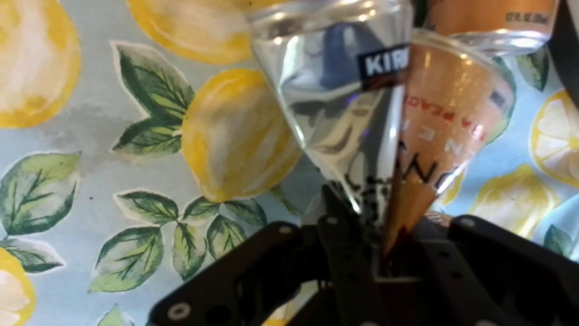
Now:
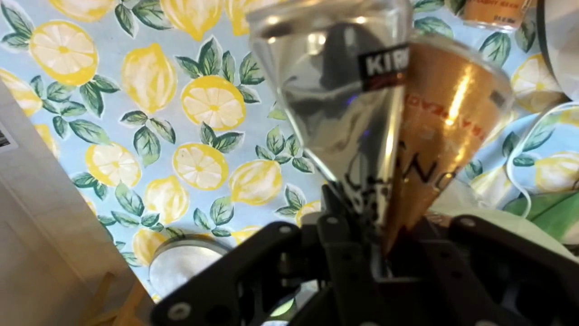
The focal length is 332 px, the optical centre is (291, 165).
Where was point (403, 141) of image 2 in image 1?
moved
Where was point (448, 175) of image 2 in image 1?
moved
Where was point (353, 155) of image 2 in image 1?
moved
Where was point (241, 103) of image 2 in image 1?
[19, 279]
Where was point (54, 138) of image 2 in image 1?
out of view
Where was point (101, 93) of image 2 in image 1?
out of view
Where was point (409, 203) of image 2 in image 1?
moved
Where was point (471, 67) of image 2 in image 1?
moved
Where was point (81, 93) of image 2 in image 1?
out of view
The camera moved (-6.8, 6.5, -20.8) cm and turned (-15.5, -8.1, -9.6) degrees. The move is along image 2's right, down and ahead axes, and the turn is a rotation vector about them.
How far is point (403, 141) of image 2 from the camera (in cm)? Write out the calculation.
Same point in image 1: it moved, so can't triangulate
Depth ≈ 12.3 cm
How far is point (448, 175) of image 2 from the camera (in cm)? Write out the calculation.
Same point in image 1: it moved, so can't triangulate
Depth ≈ 12.3 cm
